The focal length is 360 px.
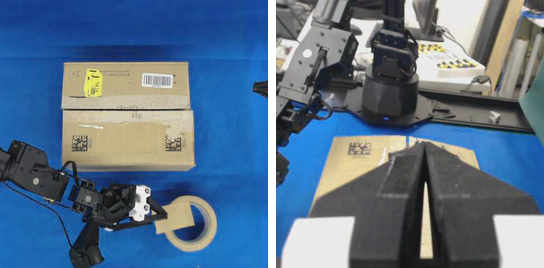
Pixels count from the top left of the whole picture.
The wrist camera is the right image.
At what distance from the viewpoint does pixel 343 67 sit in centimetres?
47.5

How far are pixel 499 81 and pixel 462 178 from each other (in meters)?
2.96

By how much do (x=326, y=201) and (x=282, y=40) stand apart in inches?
123.93

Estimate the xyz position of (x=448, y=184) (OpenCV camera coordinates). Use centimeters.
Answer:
(1.0, 1.3, 9.3)

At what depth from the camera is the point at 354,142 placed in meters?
0.50

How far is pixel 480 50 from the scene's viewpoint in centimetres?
275.9

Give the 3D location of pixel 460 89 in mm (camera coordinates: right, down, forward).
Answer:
(173, -150, 1224)

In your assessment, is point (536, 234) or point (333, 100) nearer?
point (536, 234)

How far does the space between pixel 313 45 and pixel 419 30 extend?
121.0 cm

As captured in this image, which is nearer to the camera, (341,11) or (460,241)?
(460,241)

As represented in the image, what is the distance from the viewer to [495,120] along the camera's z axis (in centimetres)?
87.1

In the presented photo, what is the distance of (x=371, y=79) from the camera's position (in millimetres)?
764

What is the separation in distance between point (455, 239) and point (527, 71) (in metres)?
2.73

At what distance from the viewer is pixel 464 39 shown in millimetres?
2865

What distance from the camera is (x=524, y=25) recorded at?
8.721ft

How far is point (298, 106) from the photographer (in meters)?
0.46

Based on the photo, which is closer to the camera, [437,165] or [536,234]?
[536,234]

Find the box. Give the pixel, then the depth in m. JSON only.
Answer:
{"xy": [355, 162], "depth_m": 0.462}
